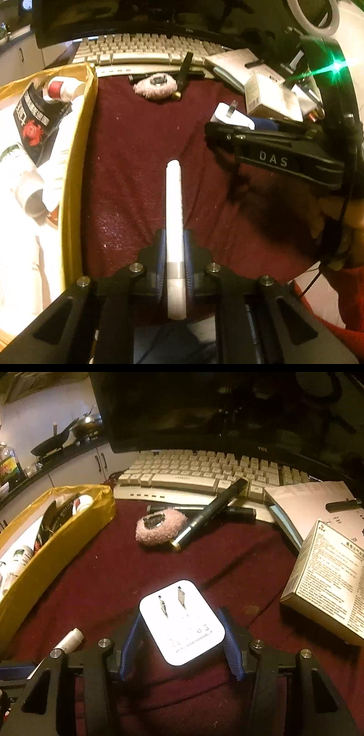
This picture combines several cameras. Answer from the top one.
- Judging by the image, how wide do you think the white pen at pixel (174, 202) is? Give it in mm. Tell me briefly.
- 11 mm wide.
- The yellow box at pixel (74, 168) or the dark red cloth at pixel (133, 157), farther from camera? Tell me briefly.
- The dark red cloth, I'd say.
